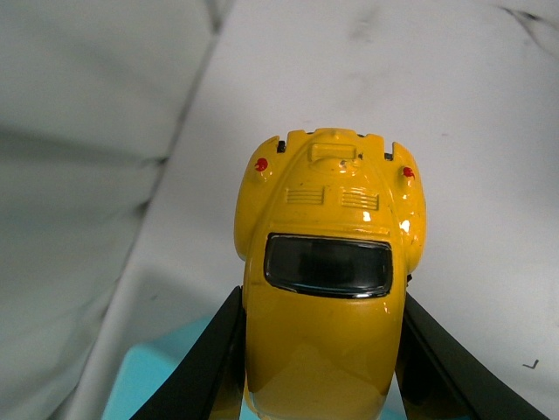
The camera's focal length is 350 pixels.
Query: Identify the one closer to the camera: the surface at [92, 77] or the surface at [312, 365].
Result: the surface at [312, 365]
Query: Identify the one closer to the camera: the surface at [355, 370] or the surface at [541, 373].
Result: the surface at [355, 370]
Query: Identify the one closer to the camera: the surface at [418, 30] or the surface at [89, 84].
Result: the surface at [89, 84]
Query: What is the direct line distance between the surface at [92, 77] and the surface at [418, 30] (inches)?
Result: 10.2 in
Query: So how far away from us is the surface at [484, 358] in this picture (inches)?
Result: 11.4 in
